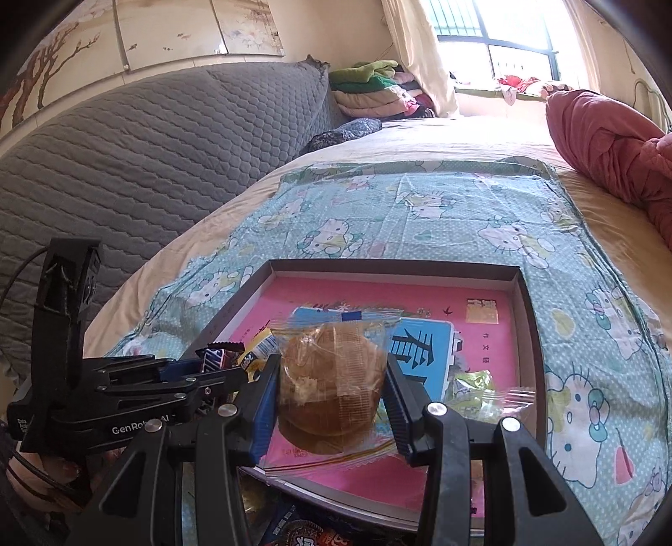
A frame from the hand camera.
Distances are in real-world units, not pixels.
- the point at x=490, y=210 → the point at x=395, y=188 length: 7.9in
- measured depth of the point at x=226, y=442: 2.4in
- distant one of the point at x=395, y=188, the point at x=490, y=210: the point at x=395, y=188
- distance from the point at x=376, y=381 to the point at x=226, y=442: 2.3in
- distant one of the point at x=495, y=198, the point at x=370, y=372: the point at x=495, y=198
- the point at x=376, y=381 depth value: 3.6in
